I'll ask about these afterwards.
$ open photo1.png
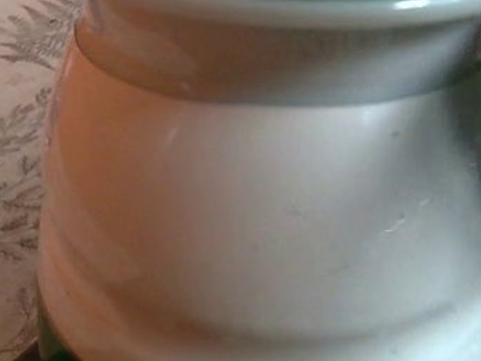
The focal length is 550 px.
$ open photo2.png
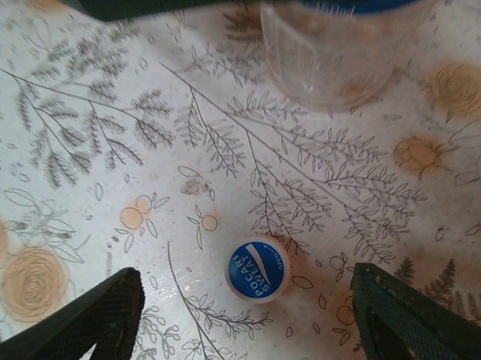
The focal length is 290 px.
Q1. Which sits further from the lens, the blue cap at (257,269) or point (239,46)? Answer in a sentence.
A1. Point (239,46) is further away.

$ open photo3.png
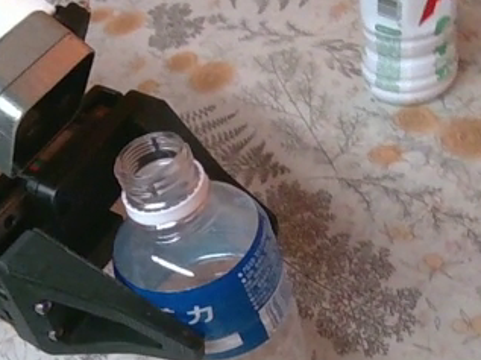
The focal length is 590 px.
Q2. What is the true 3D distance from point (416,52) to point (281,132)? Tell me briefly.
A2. Somewhere around 4.2 inches.

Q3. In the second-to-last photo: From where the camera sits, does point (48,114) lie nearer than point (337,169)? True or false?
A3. false

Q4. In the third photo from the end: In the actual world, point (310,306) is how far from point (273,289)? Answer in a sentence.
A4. It comes to 0.1 inches.

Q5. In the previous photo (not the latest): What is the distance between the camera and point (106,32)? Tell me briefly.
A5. Somewhere near 6.7 inches.

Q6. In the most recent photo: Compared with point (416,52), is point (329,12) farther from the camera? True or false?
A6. true

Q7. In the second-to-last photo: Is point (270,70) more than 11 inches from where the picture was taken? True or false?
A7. false

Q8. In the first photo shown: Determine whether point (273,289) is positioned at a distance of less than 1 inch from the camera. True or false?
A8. false

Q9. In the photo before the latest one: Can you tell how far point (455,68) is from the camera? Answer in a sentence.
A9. I'd say 5.7 inches.

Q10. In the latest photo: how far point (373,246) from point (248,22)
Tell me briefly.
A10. Best guess: 11.0 inches.

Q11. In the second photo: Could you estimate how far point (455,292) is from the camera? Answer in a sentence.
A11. It's 5.2 inches away.

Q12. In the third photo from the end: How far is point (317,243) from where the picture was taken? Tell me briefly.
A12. Looks like 1.6 inches.

